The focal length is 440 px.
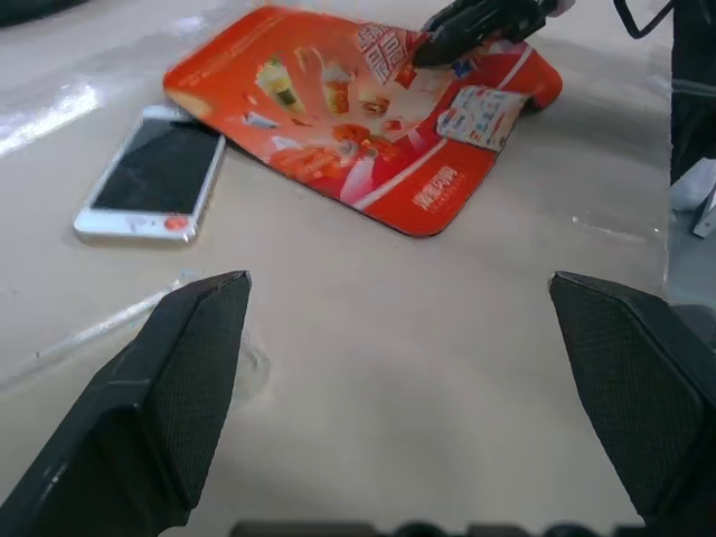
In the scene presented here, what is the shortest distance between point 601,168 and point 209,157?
237mm

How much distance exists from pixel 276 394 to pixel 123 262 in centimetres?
9.9

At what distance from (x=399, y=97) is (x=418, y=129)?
0.036 metres

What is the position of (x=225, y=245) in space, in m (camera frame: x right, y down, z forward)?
(-0.064, -0.012, 0.212)

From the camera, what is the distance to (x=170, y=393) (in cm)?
6.3

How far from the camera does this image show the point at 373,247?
0.719 ft

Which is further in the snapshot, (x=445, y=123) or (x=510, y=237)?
(x=445, y=123)

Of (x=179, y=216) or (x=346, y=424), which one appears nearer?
(x=346, y=424)

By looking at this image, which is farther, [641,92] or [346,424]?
[641,92]

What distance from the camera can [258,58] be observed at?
291 mm

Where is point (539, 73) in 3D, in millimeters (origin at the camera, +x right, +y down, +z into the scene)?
(137, -149, 330)

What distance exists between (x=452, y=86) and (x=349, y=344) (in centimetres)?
22.2

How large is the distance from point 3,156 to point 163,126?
0.271 feet

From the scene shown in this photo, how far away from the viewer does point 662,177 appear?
10.82 inches

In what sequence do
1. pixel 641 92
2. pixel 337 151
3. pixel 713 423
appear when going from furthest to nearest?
pixel 641 92 → pixel 337 151 → pixel 713 423

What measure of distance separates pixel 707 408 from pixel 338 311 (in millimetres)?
144

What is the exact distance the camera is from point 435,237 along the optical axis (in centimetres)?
22.6

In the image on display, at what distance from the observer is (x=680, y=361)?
0.061 meters

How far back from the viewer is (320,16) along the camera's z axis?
30.0cm

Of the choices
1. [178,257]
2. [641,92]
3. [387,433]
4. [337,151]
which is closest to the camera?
[387,433]

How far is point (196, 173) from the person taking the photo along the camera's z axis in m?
0.233

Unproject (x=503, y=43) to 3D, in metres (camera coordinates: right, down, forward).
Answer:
(0.107, -0.167, 0.321)

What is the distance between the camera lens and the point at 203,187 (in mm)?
227
